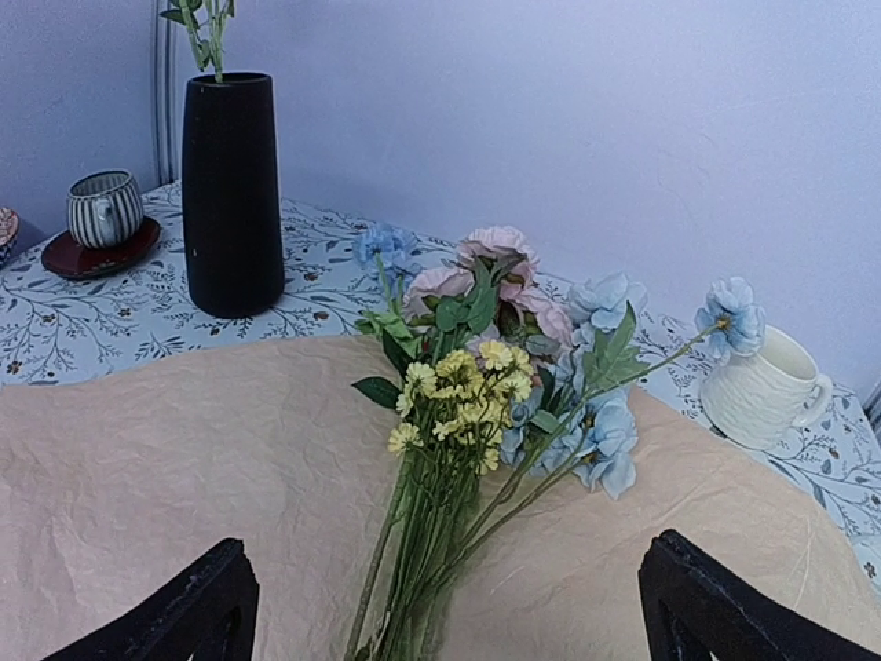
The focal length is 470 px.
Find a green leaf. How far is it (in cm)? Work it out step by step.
Location: (380, 391)
Edges: (364, 378), (395, 401)
Span in the image = sqrt((395 - 364)^2 + (401 - 378)^2) = 39 px
Real span: about 2.7 cm
Depth = focal length * real span / span in the image = 470 * 2.7 / 39 = 32.5 cm
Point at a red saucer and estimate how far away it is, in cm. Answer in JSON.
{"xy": [65, 258], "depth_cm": 42.7}
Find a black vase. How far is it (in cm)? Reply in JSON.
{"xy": [230, 165], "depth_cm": 32.9}
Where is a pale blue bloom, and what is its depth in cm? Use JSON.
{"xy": [730, 296], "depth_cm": 30.7}
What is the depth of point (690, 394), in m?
0.420
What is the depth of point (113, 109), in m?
0.557
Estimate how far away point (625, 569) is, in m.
0.249
